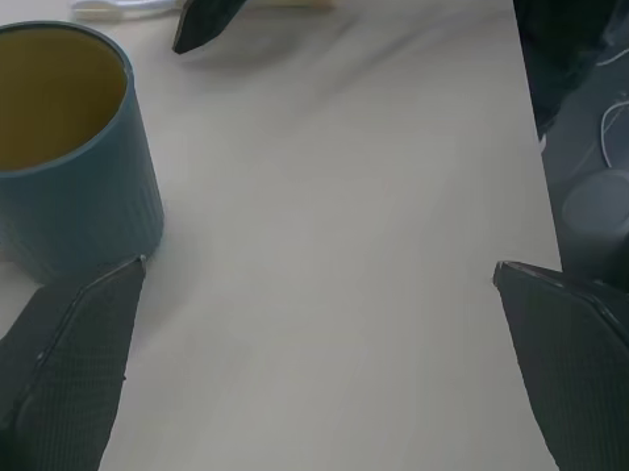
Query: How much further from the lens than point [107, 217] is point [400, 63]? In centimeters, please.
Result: About 13.2 centimetres.
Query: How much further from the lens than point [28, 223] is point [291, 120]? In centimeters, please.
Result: About 11.9 centimetres.
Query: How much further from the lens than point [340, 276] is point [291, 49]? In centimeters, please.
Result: About 8.9 centimetres.
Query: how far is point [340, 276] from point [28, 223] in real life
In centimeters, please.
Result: Around 13.6 centimetres.
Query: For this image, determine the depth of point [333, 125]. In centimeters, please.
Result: 30.5 centimetres.
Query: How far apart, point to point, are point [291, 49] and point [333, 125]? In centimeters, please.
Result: Looks like 7.0 centimetres.
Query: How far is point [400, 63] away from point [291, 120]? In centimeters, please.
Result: Roughly 8.6 centimetres in a straight line.
